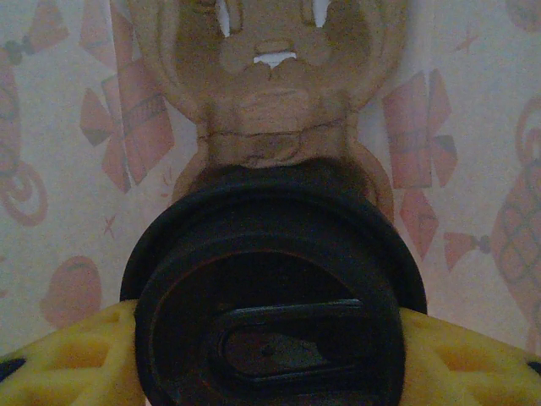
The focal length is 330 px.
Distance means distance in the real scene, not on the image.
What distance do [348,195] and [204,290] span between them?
0.04 m

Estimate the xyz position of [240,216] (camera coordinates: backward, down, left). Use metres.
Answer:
(-0.075, 0.004, 0.008)

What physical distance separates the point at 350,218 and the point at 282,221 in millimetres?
20

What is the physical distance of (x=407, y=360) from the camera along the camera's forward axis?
7.1 cm

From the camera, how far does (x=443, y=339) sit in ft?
0.23

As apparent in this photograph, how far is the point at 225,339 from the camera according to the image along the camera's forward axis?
7.9 centimetres

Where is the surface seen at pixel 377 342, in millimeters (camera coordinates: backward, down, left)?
(-73, 32, -23)

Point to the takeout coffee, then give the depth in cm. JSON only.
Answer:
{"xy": [270, 287], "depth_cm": 7.9}

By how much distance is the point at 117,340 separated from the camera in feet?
0.23

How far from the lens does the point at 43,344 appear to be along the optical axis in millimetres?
67

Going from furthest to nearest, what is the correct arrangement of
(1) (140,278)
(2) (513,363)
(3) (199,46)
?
(3) (199,46) > (1) (140,278) > (2) (513,363)

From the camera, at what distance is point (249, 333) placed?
80mm

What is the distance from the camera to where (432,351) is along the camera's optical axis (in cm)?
6.7

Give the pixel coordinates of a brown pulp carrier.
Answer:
(270, 127)

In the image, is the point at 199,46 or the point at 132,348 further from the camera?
the point at 199,46

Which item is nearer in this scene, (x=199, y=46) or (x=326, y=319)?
(x=326, y=319)

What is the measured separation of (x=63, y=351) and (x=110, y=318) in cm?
1.2

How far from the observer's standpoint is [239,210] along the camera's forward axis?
78mm

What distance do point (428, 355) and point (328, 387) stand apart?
26 millimetres
